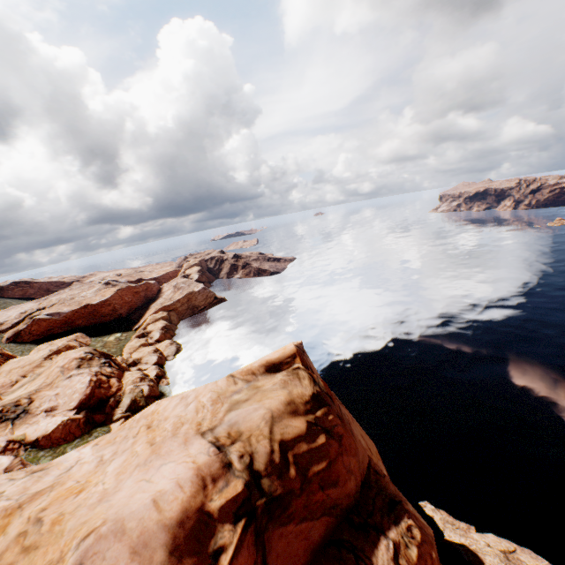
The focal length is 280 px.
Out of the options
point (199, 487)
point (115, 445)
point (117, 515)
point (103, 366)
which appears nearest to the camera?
point (117, 515)

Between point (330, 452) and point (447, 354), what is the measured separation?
4134cm

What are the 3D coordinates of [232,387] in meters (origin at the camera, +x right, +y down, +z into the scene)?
(-2.59, 5.49, 14.70)

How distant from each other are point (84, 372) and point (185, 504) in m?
45.7

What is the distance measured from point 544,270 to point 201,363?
83.7 m

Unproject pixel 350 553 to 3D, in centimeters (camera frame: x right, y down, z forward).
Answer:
(251, 1006, 1051)

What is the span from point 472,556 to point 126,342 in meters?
71.5

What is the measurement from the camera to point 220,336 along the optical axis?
67125 mm

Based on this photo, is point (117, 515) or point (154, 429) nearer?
point (117, 515)

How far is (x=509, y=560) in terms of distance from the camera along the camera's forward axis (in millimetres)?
20250

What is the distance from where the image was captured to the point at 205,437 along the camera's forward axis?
39.2ft

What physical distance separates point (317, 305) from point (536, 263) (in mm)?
58899

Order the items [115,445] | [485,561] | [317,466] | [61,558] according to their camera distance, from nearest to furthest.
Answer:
[61,558], [317,466], [115,445], [485,561]

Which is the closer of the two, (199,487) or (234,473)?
(199,487)

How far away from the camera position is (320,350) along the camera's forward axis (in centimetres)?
5347

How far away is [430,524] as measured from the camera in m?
24.0

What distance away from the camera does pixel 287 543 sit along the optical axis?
10023mm

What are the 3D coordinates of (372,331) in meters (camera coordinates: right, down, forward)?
(18.09, 9.79, 56.47)

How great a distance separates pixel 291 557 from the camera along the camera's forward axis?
10000 mm

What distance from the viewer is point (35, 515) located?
8.89 m

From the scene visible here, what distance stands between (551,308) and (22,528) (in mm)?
72798

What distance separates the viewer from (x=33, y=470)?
11531mm
